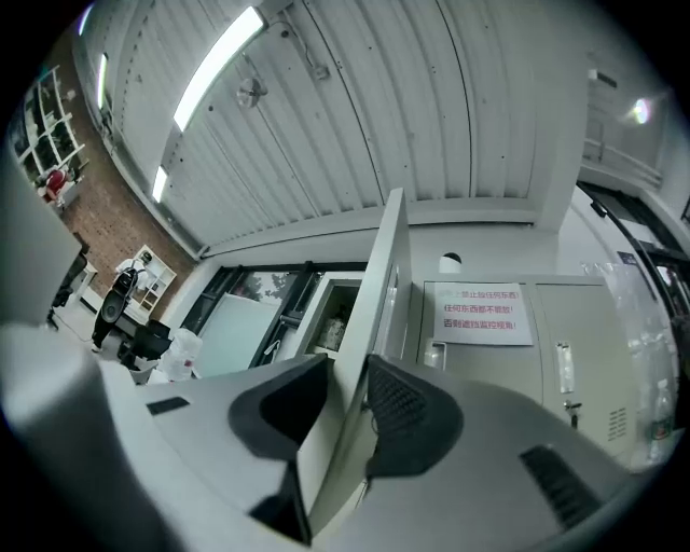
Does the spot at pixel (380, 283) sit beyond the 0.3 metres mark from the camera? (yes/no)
No
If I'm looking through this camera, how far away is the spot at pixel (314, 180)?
1.41 metres
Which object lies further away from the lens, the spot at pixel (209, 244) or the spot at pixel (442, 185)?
The spot at pixel (209, 244)
